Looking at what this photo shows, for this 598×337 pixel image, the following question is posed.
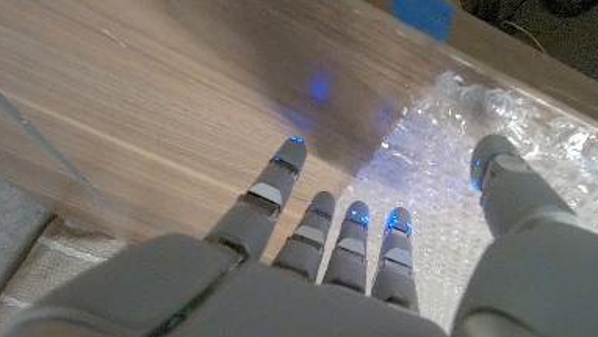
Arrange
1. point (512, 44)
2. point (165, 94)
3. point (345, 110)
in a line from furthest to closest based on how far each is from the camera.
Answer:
1. point (165, 94)
2. point (345, 110)
3. point (512, 44)

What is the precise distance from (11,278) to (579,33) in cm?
140.5

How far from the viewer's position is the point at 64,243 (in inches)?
31.79

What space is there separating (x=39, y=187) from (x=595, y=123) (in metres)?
0.729

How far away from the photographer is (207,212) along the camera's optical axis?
0.421 metres

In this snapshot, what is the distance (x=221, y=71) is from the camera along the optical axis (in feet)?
0.660

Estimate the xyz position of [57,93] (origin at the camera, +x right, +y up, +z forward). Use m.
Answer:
(-0.174, 0.049, 0.313)

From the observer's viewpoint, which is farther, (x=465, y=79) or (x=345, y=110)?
(x=345, y=110)

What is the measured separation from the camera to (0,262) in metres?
0.775

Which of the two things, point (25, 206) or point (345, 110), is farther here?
point (25, 206)

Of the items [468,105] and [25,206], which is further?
[25,206]

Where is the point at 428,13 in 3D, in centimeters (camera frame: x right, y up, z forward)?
(5.1, 5.5, 13.2)

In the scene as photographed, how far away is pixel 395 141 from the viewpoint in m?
0.182

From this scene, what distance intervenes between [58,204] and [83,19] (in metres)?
0.601

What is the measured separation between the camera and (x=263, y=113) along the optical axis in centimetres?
21.5

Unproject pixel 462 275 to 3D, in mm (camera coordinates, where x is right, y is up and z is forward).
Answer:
(142, -86, 275)

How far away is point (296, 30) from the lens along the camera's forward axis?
0.156m

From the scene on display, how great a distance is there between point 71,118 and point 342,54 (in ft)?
0.908

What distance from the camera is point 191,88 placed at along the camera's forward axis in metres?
0.228

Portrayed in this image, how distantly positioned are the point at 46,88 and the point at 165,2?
0.601 ft

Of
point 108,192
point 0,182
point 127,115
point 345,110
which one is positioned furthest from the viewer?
point 0,182

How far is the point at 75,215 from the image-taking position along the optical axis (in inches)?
29.73

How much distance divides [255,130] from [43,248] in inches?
29.56
